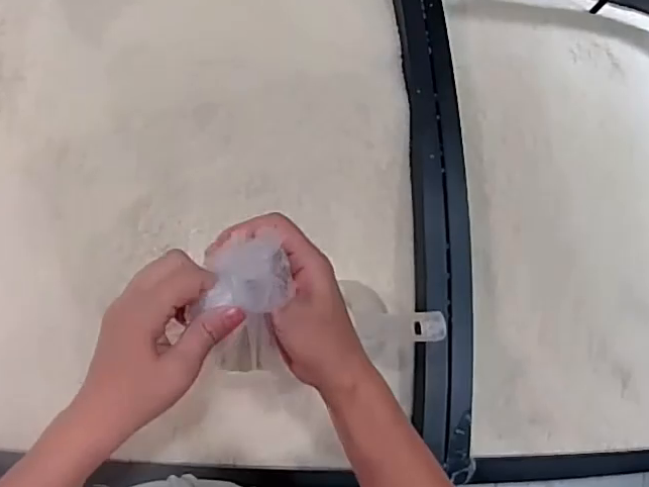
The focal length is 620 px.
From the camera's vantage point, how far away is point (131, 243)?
0.637 m

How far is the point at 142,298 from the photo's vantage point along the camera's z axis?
369 mm

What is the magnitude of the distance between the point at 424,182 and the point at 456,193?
4.3cm

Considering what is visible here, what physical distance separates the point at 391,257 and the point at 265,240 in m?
0.369

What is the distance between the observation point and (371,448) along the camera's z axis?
42.9cm

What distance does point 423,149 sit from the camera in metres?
0.756

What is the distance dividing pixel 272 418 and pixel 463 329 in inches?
9.41

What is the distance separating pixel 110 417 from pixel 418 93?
1.899ft

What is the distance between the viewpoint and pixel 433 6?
819 mm

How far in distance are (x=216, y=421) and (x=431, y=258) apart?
30.4cm

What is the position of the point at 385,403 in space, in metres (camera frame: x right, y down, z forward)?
(0.046, 0.112, 0.437)

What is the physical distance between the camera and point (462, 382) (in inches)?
27.05

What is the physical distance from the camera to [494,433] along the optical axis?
77.4 centimetres

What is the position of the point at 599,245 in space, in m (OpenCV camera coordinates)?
(0.405, -0.007, 0.845)

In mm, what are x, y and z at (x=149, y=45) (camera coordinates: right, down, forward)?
(-200, -244, 709)

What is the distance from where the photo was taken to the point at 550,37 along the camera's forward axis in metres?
0.923

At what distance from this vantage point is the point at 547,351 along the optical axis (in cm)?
79.8

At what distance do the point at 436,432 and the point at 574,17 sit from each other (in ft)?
2.442
